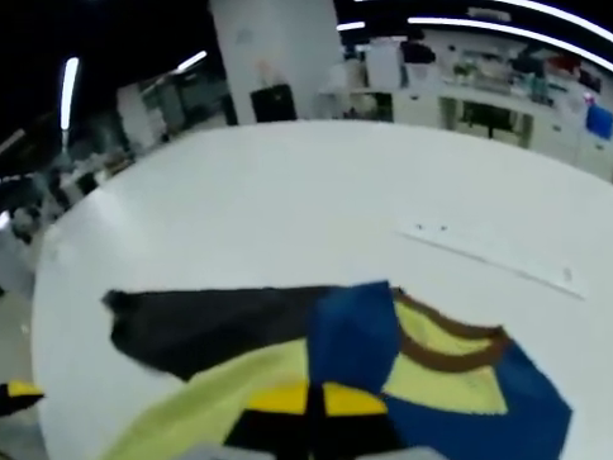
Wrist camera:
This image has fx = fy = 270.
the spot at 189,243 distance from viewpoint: 436 mm.
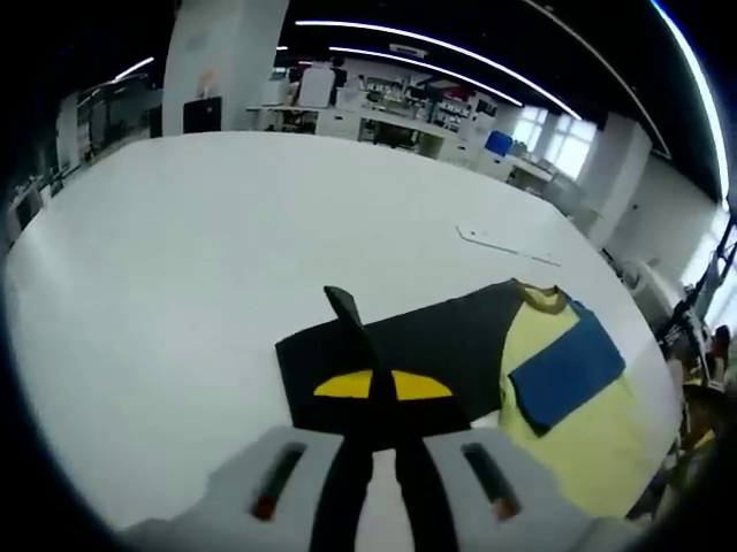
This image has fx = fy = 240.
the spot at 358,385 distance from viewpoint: 92 mm.
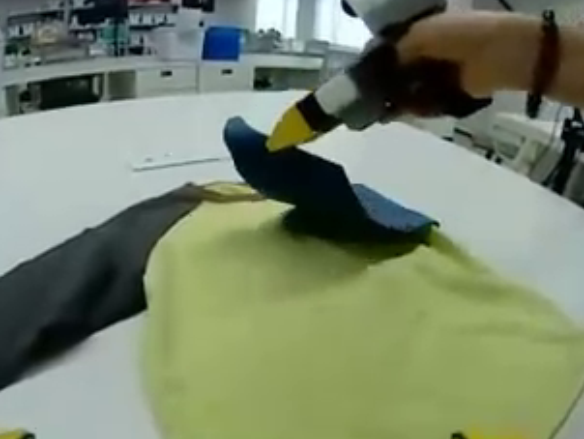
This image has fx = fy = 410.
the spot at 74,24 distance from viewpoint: 4985 mm.
